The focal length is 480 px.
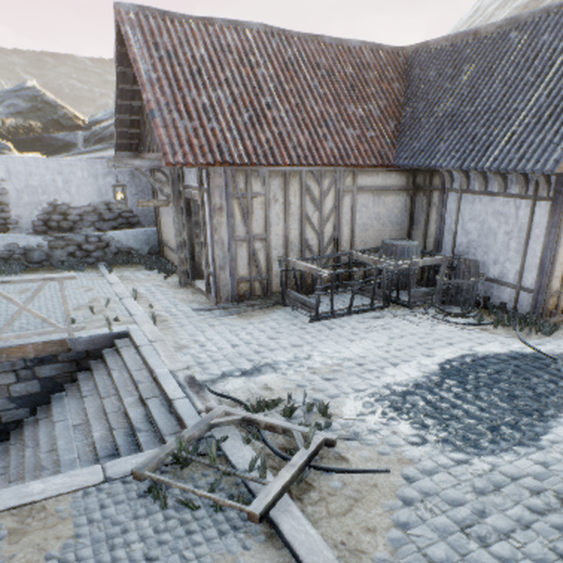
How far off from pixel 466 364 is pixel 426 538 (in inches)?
166

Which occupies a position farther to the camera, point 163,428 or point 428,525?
point 163,428

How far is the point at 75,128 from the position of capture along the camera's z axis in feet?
102

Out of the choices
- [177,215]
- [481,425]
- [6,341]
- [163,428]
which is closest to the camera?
[481,425]

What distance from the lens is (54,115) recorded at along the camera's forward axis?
98.2 ft

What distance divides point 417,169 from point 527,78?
306cm

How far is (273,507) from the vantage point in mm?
4231

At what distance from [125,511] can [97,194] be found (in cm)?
1246

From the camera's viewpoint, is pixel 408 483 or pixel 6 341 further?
pixel 6 341

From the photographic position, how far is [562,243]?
9.08m

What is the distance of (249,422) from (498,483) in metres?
2.91

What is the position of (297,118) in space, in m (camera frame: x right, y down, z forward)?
(0.41, -3.56, 11.46)

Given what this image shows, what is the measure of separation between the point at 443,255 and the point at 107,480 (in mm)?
8942

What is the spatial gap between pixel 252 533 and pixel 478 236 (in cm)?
879

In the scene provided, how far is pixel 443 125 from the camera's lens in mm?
11269

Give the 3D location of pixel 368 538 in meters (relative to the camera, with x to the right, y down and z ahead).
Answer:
(0.77, 2.28, 3.88)

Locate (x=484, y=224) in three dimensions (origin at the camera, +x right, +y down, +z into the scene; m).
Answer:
(4.51, -1.22, 10.51)

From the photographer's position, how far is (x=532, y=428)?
557 cm

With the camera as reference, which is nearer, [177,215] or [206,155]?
[206,155]

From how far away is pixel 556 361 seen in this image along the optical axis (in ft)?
24.9

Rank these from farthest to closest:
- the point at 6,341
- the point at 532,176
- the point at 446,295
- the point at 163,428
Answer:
the point at 446,295 → the point at 532,176 → the point at 6,341 → the point at 163,428

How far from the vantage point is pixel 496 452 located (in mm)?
5092

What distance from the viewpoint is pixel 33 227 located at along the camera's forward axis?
49.2ft
